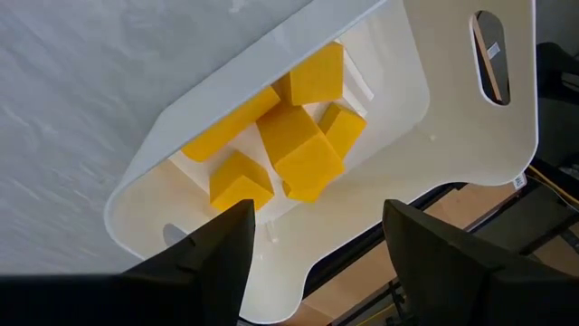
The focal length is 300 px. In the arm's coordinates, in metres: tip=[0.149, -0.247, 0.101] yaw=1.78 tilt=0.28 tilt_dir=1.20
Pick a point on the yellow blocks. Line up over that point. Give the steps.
Yellow blocks: at (298, 144)
Going straight down, the gripper lands at: (285, 148)
Error right in the picture ≈ 0.007 m
Error up in the picture ≈ 0.004 m
Picture right, in the arm's axes = (cos(yaw), sin(yaw)) = (cos(1.78), sin(1.78)) = (-0.208, 0.978)
Picture up, in the arm's axes = (-sin(yaw), cos(yaw)) = (-0.978, -0.208)
Move = error right · picture right + error up · picture up = 0.007 · (-0.208, 0.978) + 0.004 · (-0.978, -0.208) = (-0.005, 0.006) m
Target = tip + move = (0.149, -0.247) + (-0.005, 0.006) = (0.144, -0.241) m
Length of the move = √((-0.005)² + 0.006²) = 0.008 m
Already lined up (within 0.02 m)? 0.008 < 0.02, so yes
